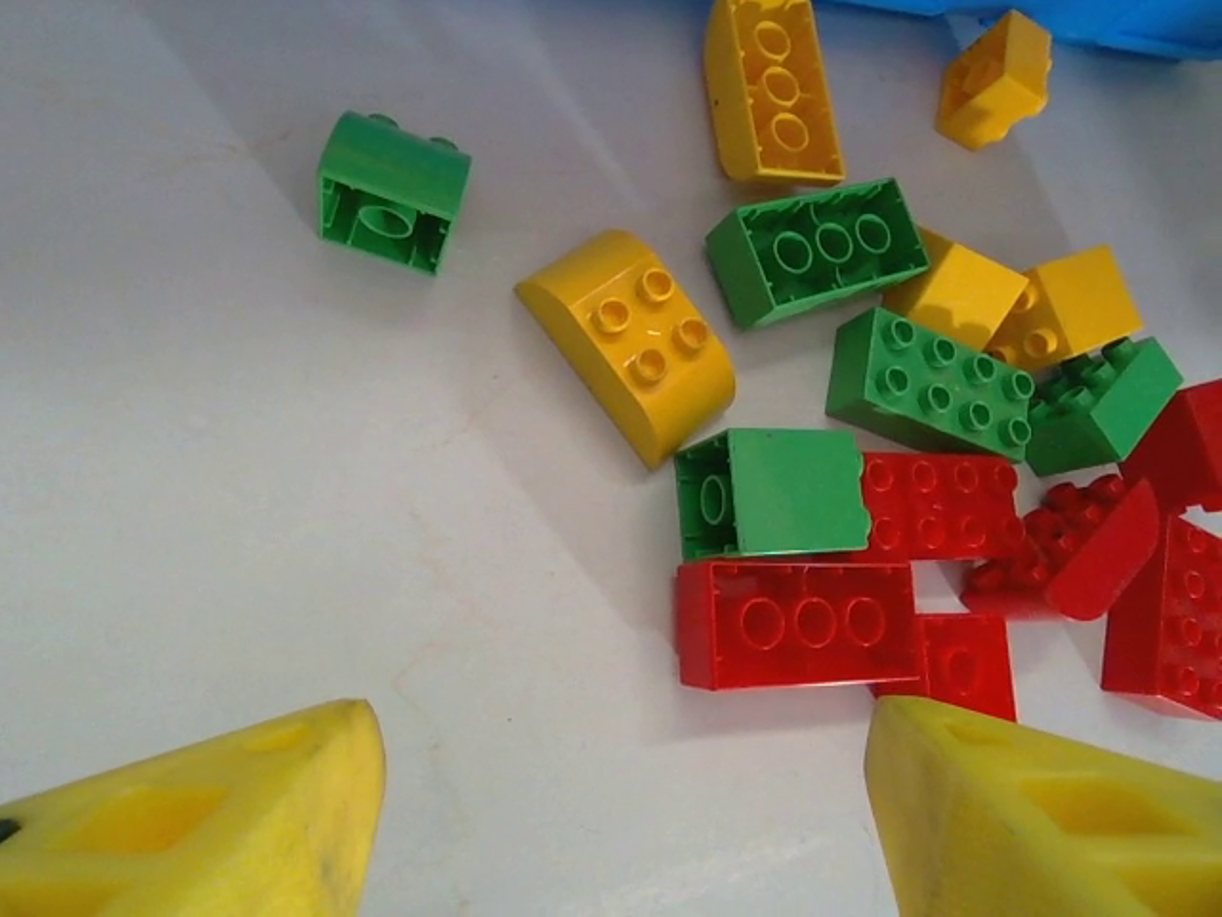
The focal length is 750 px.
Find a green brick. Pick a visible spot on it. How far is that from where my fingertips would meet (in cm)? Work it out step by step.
Where the fingertips would meet: at (624, 737), depth ≈ 9.4 cm
Green brick: at (905, 383), depth ≈ 22.1 cm
Forward = object depth - fingertip depth = 22.1 - 9.4 = 12.7 cm
Right of the fingertips ≈ 8.5 cm
Down from the fingertips ≈ -5.7 cm
Total distance = √(forward² + right² + down²) = √(12.7² + 8.5² + (-5.7)²) = 16.3 cm
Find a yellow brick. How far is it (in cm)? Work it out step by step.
Position in the image: (608, 300)
Edge pixels: (570, 252), (700, 425)
Apparent span = √((700 - 570)² + (425 - 252)²) = 216 px
Physical span ≈ 5.8 cm
Distance from the camera = focal length · physical span / apparent span = 750 · 5.8 / 216 = 20.1 cm
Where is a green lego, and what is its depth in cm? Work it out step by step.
Position in the image: (392, 186)
Edge pixels: (318, 166), (456, 211)
Apparent span = √((456 - 318)² + (211 - 166)²) = 145 px
Physical span ≈ 3.1 cm
Distance from the camera = focal length · physical span / apparent span = 750 · 3.1 / 145 = 16.0 cm
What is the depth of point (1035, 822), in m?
0.062
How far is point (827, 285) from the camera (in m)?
0.222
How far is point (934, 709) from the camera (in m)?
0.085
